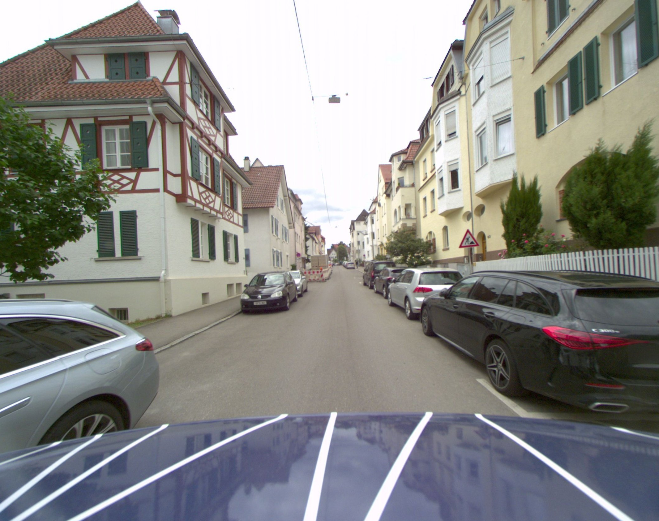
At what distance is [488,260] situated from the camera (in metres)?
13.9

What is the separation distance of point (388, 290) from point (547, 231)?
601cm

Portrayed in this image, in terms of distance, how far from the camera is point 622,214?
6.18 metres

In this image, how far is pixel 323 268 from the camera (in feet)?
98.0

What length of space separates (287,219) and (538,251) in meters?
26.7

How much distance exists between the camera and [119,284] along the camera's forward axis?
9543 millimetres

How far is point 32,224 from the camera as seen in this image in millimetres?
4823

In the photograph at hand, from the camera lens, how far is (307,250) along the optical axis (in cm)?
5687

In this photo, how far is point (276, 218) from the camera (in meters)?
26.9

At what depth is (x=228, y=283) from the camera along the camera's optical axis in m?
14.5

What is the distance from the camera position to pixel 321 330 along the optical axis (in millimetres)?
7416

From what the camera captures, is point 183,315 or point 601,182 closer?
point 601,182

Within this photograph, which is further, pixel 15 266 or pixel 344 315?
pixel 344 315

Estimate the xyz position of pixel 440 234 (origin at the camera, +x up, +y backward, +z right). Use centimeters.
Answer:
(186, -2069, 817)

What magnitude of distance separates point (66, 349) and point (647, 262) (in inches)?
383

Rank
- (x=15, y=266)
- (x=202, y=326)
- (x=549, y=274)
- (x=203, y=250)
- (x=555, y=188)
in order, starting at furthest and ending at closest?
1. (x=203, y=250)
2. (x=555, y=188)
3. (x=202, y=326)
4. (x=549, y=274)
5. (x=15, y=266)

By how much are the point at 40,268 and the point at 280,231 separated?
23311 millimetres

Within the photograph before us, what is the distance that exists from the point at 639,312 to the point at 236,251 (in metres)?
15.8

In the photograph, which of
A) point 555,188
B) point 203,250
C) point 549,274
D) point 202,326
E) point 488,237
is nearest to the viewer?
point 549,274

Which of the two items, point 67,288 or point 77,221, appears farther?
point 67,288

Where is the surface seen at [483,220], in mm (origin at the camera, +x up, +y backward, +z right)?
(2058, -14457, 7907)

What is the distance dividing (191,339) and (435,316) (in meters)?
5.98

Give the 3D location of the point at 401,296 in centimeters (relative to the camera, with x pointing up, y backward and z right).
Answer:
(-110, -853, 219)
